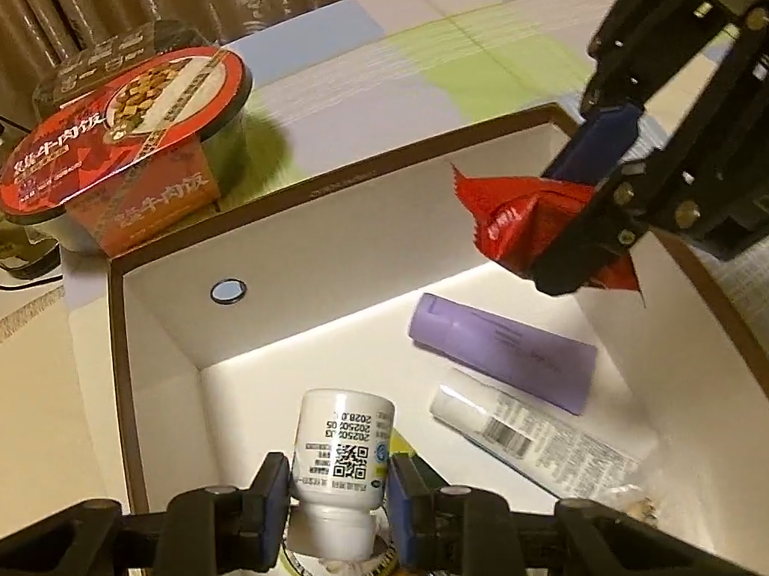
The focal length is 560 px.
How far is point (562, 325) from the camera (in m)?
0.315
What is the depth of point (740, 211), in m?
0.105
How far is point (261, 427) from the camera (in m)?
0.311
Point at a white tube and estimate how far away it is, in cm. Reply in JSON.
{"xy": [540, 445], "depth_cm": 27.3}
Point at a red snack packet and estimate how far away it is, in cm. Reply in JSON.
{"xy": [520, 216], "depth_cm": 16.8}
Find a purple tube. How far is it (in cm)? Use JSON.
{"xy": [553, 367], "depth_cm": 29.8}
